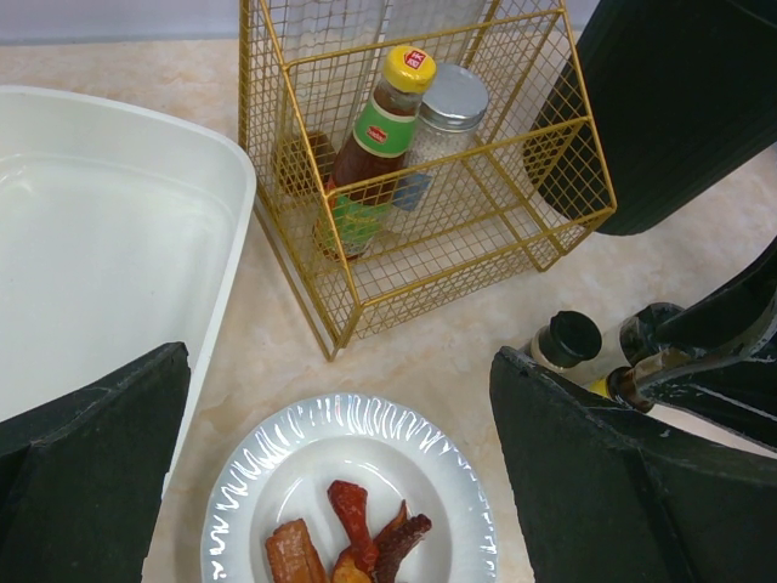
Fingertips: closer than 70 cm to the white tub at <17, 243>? yes
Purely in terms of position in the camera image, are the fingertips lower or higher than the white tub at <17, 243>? lower
